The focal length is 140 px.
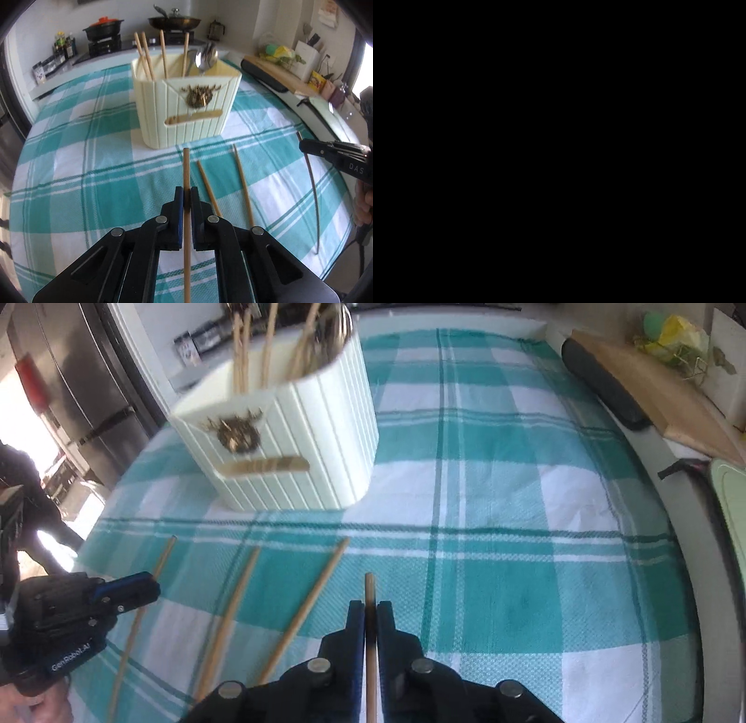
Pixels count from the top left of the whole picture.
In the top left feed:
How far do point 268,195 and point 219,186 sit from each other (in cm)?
9.0

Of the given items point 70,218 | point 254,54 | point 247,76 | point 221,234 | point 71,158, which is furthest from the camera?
point 254,54

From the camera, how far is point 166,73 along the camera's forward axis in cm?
22.7

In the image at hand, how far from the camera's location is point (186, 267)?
0.10m

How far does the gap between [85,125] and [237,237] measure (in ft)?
1.13

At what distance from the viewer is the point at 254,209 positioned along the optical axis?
19.0 centimetres

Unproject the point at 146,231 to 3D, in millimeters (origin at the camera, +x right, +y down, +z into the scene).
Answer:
(-21, 41, 67)

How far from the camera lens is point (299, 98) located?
1.088 feet

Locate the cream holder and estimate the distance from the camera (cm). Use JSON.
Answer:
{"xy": [186, 109], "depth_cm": 19.5}

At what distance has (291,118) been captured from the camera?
353 mm

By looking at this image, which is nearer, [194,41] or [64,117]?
[64,117]

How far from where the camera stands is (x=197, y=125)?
22.8 centimetres

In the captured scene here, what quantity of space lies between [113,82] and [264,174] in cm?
49.4

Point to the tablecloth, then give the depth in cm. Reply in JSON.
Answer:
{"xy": [93, 186], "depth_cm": 18.8}

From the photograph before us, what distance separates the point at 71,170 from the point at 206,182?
0.24 metres

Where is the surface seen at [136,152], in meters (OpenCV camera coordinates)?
(-0.083, -0.003, 0.235)

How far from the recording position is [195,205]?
91 mm

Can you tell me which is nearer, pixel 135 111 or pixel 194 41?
pixel 135 111

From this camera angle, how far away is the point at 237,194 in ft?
0.67
